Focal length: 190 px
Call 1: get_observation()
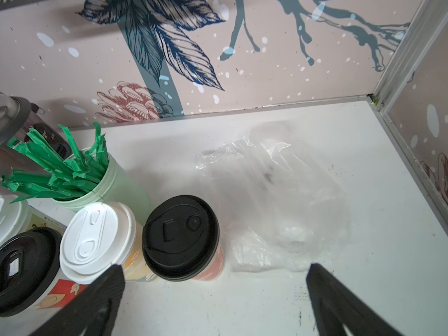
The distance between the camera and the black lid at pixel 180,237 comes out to 19.9 cm.
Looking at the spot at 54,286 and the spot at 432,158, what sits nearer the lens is the spot at 54,286.
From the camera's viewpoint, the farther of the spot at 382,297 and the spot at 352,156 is the spot at 352,156.
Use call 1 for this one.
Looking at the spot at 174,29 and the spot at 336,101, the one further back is the spot at 336,101.
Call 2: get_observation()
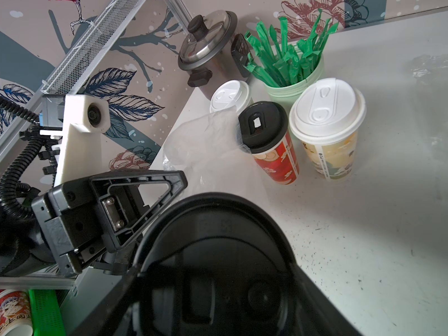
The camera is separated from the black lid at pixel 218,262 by 8.0 cm.
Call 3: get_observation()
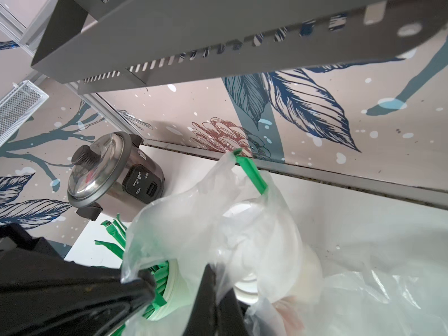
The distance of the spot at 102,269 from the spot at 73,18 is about 35.7 cm.
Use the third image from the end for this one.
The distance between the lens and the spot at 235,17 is 42.0 cm.
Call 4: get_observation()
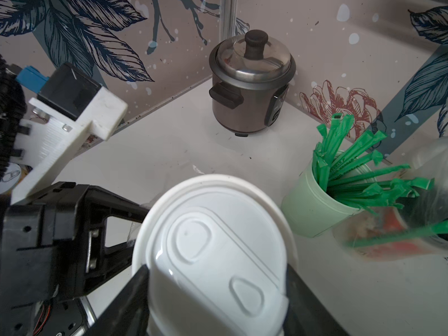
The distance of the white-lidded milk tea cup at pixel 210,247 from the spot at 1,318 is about 10.4 cm.
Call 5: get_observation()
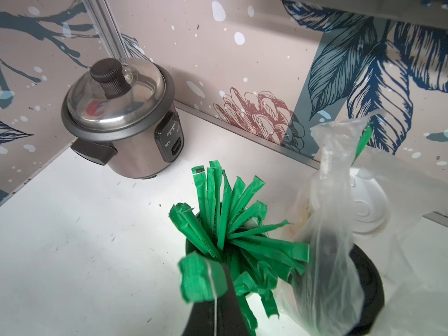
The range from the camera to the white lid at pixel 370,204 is 22.8 cm.
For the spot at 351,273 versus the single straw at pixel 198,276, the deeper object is the spot at 351,273.
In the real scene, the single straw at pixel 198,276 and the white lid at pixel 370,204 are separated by 23.4 cm, point to point.
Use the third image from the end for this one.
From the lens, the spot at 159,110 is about 56.2 cm away.
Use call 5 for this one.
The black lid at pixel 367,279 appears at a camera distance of 19.1 cm.
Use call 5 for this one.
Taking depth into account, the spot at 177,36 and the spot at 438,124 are 54.0 cm apart.
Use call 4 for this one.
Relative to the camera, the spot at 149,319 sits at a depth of 8.6 cm.
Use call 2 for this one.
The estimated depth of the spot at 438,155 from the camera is 31.9 cm.
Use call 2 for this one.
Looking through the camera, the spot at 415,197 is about 31.0 cm away.
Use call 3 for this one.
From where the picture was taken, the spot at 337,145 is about 36.3 cm away.
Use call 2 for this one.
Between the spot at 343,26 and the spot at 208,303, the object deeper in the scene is the spot at 343,26.
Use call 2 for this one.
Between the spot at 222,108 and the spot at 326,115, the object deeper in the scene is the spot at 222,108.
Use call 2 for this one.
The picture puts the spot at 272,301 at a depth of 7.8 cm.
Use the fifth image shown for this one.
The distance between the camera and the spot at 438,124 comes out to 33.3 cm.
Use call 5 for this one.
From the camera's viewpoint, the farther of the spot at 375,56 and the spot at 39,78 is the spot at 39,78.
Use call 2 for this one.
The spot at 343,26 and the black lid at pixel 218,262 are 72.2 cm apart.
